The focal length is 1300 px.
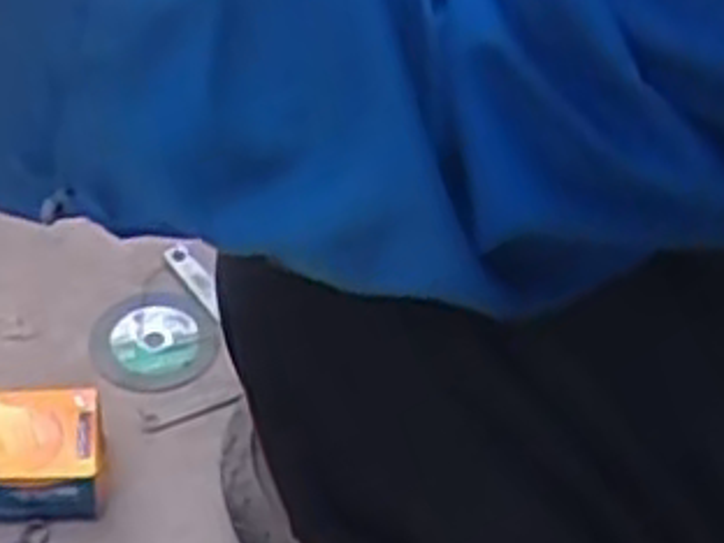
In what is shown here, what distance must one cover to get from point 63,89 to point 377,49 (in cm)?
8.3

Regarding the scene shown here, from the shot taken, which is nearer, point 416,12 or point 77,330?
point 416,12

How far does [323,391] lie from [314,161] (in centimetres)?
10.2

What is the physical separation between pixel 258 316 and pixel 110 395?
0.543 meters

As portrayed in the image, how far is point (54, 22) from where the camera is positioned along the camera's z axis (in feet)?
1.036

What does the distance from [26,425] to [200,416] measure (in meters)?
0.129

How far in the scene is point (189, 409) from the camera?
3.060 ft

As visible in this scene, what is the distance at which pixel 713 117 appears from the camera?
33.1cm

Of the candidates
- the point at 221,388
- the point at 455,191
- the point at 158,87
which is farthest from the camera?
the point at 221,388

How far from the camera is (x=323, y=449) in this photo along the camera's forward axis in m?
0.439

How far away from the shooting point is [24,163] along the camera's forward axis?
0.354 meters

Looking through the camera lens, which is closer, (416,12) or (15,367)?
(416,12)

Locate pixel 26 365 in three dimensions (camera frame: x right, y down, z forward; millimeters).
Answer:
(-250, 70, 957)

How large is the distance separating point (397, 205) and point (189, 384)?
60.5cm

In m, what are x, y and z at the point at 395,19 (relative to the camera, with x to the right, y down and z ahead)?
(0.009, -0.067, 0.345)

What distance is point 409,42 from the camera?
0.347 metres

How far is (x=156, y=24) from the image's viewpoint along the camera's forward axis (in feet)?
1.045

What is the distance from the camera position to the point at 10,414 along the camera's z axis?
86.1 centimetres

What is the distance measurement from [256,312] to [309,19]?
11.2 cm

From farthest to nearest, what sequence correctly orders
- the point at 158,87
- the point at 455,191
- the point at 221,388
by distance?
the point at 221,388 > the point at 455,191 > the point at 158,87

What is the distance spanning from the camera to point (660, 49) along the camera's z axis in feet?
1.053

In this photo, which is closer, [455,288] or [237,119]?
[237,119]

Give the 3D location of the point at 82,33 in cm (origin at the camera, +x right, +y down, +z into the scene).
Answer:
(-7.0, -5.9, 31.9)
